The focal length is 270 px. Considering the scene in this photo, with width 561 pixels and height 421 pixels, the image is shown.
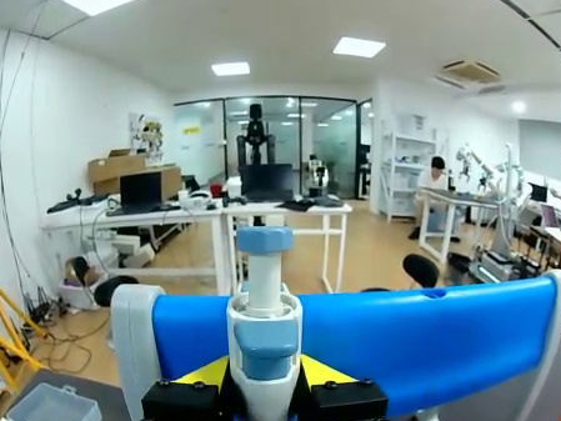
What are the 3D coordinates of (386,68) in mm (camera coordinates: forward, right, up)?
(3697, 1745, 2425)

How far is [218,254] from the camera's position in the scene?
1.643 m

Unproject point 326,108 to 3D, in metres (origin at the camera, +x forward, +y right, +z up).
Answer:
(5.424, 1.006, 2.251)

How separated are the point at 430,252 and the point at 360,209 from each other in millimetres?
2137

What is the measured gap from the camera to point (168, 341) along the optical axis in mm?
95

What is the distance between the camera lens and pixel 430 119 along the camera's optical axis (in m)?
4.042

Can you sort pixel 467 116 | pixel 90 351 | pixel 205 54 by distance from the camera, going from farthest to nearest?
1. pixel 467 116
2. pixel 205 54
3. pixel 90 351

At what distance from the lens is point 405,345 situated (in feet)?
0.333

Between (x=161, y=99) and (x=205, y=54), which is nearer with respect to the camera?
(x=205, y=54)

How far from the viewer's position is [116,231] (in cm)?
260.6

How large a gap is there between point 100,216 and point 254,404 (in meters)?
1.913

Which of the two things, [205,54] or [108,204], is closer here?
[108,204]

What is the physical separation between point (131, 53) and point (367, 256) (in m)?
3.912

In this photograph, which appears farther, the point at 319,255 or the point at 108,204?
the point at 319,255

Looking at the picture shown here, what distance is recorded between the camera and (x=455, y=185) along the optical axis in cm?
423.9

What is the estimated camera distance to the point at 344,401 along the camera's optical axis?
6.3 cm

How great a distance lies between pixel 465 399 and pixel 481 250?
2.696 m

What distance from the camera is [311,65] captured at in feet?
13.299

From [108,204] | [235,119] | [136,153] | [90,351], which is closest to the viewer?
[90,351]

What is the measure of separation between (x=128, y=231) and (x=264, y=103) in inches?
156.17

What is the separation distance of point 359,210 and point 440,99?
273.2 cm

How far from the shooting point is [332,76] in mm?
4599

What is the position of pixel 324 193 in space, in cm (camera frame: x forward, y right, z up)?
(190.2, 31.4, 13.0)
